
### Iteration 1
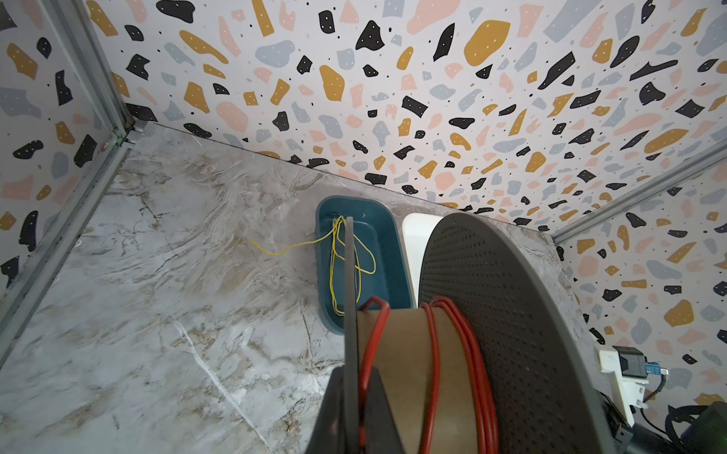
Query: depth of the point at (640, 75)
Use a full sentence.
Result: From the lens, the point at (640, 75) is about 446mm away.
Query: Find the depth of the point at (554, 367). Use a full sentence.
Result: The point at (554, 367) sits 77mm from the camera.
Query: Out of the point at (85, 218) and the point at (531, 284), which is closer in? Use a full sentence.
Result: Between the point at (531, 284) and the point at (85, 218), the nearer to the camera turns out to be the point at (531, 284).

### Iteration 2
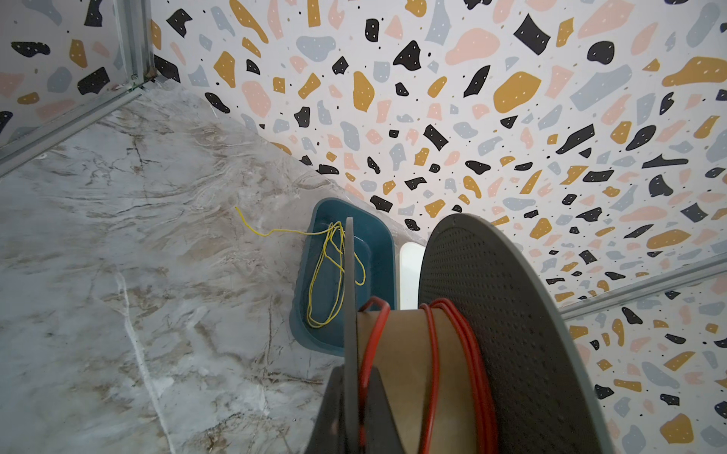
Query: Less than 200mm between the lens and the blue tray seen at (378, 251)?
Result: no
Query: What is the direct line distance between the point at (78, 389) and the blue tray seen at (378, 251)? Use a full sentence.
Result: The segment joining the point at (78, 389) and the blue tray seen at (378, 251) has a length of 418mm.
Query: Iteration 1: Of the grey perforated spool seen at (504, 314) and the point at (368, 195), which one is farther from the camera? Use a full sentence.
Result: Of the point at (368, 195) and the grey perforated spool seen at (504, 314), the one farther from the camera is the point at (368, 195).

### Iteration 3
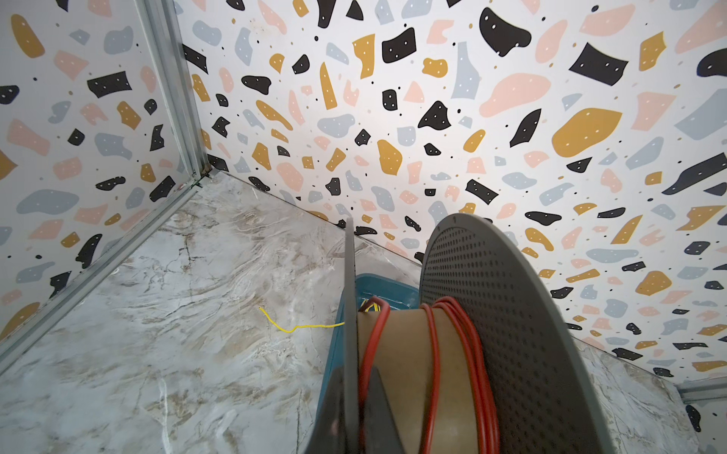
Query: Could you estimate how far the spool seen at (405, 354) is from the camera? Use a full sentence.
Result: From where the picture was taken, the spool seen at (405, 354) is about 126mm away.
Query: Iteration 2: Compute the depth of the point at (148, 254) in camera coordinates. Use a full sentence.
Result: The point at (148, 254) is at a depth of 327mm.

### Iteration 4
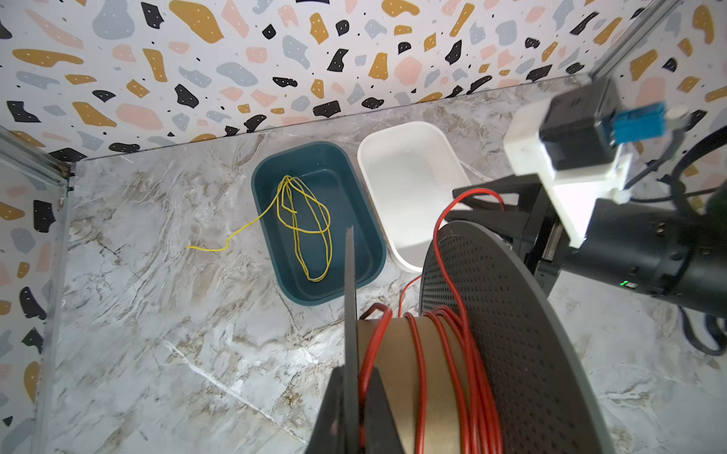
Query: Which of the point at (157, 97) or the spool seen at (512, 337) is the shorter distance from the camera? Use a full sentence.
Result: Of the spool seen at (512, 337) and the point at (157, 97), the one nearer the lens is the spool seen at (512, 337).
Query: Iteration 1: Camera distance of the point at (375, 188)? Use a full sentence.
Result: The point at (375, 188) sits 628mm from the camera.
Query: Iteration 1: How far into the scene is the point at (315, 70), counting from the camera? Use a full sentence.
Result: The point at (315, 70) appears at a camera distance of 431mm.
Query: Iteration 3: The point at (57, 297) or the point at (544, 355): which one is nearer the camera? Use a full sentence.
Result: Between the point at (57, 297) and the point at (544, 355), the lens is nearest to the point at (544, 355).
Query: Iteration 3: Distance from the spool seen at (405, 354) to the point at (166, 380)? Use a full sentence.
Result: A string stretched from the point at (166, 380) to the spool seen at (405, 354) would measure 360mm.
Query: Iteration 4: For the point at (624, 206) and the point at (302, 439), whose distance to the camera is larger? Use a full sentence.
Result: Between the point at (302, 439) and the point at (624, 206), the one that lies farther from the camera is the point at (302, 439).
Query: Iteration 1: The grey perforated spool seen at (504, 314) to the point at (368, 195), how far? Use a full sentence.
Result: The direct distance between the grey perforated spool seen at (504, 314) and the point at (368, 195) works out to 522mm.
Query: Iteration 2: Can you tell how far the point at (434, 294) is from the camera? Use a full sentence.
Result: From where the picture was taken, the point at (434, 294) is about 179mm away.
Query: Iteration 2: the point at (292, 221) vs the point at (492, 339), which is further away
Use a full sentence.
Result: When the point at (292, 221) and the point at (492, 339) are compared by camera distance, the farther is the point at (292, 221).
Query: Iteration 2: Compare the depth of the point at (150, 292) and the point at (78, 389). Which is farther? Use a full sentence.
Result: Between the point at (150, 292) and the point at (78, 389), the object deeper in the scene is the point at (150, 292).
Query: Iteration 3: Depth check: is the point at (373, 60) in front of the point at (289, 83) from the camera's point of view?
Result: yes
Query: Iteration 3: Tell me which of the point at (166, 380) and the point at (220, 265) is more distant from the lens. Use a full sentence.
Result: Comparing the point at (220, 265) and the point at (166, 380), the more distant object is the point at (220, 265).
